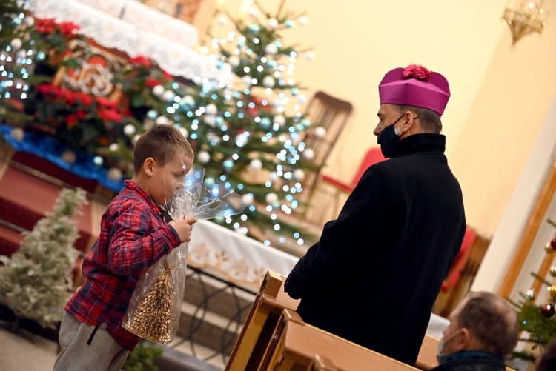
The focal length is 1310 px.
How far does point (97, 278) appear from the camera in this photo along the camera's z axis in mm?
4240

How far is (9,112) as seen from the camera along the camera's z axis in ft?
40.0

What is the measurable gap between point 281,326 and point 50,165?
29.5 ft

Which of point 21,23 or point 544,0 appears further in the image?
point 544,0

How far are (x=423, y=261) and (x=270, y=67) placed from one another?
8930mm

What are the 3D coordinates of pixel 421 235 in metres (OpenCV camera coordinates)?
(0.44, 0.15, 4.03)

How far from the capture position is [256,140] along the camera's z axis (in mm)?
12572

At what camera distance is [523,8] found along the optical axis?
1606cm

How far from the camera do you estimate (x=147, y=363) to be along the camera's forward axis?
783 cm

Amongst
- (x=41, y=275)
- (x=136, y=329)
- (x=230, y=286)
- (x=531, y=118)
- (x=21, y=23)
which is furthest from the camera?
(x=531, y=118)

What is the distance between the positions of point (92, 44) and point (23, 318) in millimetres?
5867

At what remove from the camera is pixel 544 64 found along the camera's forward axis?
611 inches

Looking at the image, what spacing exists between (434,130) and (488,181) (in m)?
12.2

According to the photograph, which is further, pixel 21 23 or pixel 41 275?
pixel 21 23

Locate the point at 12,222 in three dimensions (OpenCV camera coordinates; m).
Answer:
(-2.02, 0.28, 9.98)

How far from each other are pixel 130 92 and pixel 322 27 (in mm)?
6603

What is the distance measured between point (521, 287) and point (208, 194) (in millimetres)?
6085

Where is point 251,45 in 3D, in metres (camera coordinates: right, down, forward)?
(-0.26, -1.38, 12.92)

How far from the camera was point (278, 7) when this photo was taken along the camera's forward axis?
18.7 m

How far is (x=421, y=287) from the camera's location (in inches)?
161

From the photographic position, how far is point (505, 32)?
61.4 ft

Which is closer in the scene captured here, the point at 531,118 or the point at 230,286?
the point at 230,286

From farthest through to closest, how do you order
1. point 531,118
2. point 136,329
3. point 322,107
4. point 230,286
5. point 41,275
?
1. point 322,107
2. point 531,118
3. point 230,286
4. point 41,275
5. point 136,329
